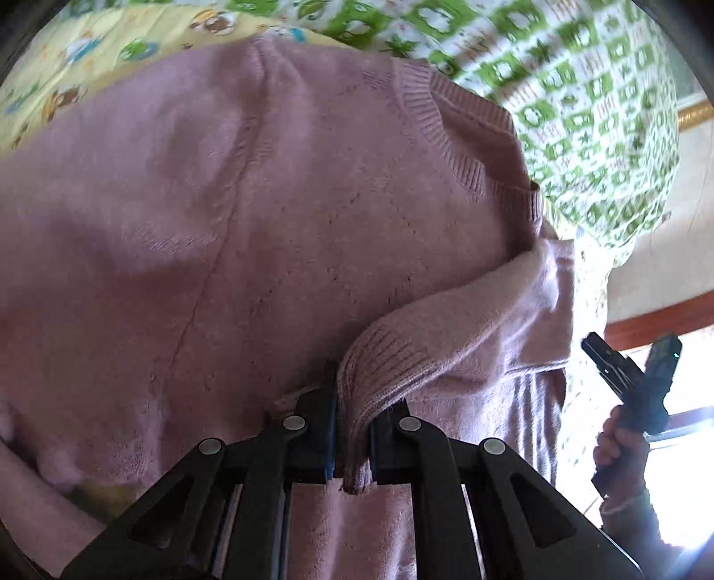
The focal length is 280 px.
(1) Can you tell me whether the spot at (261,78) or the spot at (133,194) is closer to the camera?
Solution: spot at (133,194)
(2) Give the 3D distance separating the spot at (261,78) and the spot at (281,403). I need it in centimeters. Just the number.
Solution: 17.3
(3) Measure the spot at (355,478) to the spot at (360,125), straight line. I need it in centimeters. Just the number.
Solution: 17.6
(4) Is the spot at (292,155) nearer to the camera than the spot at (355,478), or the other way round?
Solution: spot at (355,478)
(5) depth of the spot at (281,403)
I need it in centimeters. Just the number.
Solution: 11.1
(6) how far away is the spot at (292,155) from the spot at (430,207)
I need it in centimeters. Just the number.
Solution: 8.7
(7) Depth reading at the spot at (360,125)? I need it in centimeters. Just the number.
Solution: 14.0
